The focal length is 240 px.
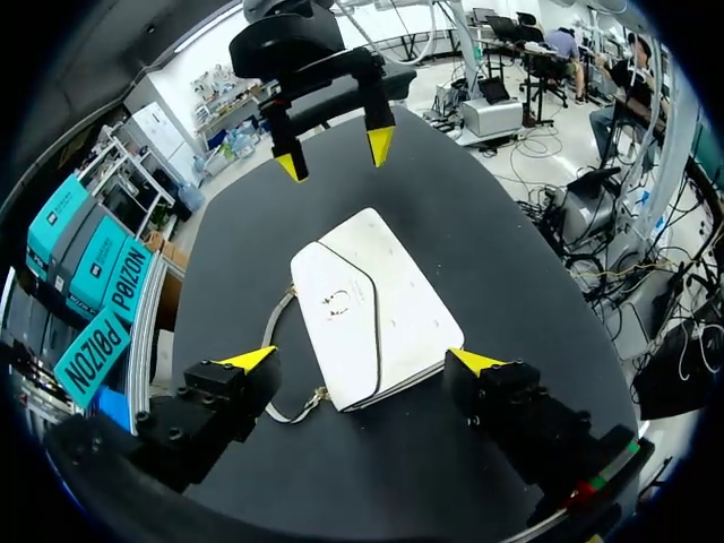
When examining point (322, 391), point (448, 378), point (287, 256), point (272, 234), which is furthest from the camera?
point (272, 234)

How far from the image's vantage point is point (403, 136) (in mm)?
467

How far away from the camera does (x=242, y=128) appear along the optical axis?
9.882ft

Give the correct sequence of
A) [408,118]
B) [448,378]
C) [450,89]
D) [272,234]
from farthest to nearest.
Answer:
[450,89] > [408,118] > [272,234] > [448,378]

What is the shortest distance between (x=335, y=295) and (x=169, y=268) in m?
0.986

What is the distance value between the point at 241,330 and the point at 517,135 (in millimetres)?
2176

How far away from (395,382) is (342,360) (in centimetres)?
5.3

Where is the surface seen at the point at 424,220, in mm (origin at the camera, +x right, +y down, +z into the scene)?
(90, -71, 328)

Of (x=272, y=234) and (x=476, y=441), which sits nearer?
(x=476, y=441)

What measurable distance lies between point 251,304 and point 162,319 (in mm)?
998

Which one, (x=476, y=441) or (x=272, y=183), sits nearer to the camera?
(x=476, y=441)

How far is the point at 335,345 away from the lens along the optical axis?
21.6cm

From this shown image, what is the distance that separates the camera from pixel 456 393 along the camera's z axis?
0.092m

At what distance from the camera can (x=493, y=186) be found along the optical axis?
31.7cm

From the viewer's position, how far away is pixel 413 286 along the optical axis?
0.220m

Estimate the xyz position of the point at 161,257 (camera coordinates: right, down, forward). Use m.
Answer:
(-0.858, -0.053, 0.760)

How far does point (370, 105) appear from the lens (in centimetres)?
17.1

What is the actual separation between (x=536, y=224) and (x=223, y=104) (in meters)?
4.889

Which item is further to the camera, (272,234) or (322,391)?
(272,234)

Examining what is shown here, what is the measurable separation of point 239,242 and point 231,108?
427.5cm

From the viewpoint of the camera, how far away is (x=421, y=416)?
0.204 meters

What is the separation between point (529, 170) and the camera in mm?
1241

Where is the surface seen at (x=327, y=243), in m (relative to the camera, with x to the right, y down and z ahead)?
(-0.041, -0.032, 0.288)
